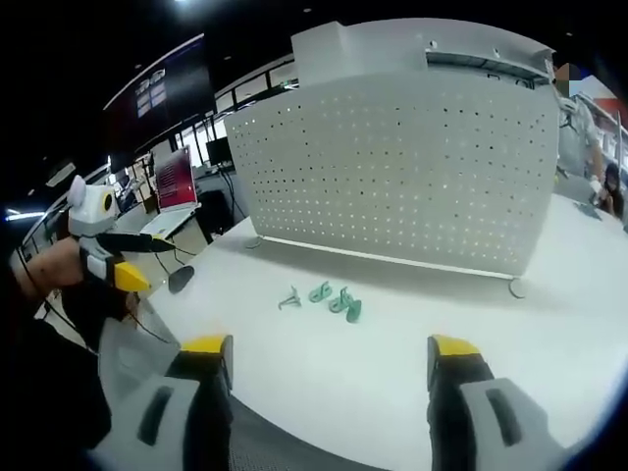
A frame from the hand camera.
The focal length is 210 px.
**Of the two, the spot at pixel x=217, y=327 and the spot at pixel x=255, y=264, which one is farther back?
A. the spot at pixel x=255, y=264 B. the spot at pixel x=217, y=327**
A.

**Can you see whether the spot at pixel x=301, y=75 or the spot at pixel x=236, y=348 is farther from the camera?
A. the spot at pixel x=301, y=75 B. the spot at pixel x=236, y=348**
A.

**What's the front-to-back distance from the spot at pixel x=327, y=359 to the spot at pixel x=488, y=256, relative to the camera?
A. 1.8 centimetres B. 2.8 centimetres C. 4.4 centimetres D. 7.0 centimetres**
C.

